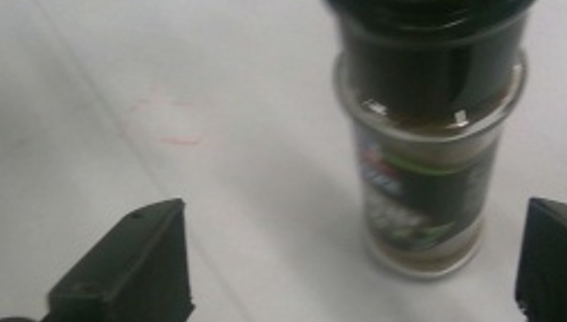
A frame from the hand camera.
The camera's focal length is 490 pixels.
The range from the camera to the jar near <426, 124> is 10.3 cm.
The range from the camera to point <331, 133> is 20.5 cm.
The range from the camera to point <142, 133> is 22.8 cm.
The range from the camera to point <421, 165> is 11.2 cm.
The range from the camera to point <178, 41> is 26.4 cm.
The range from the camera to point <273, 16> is 26.1 cm.
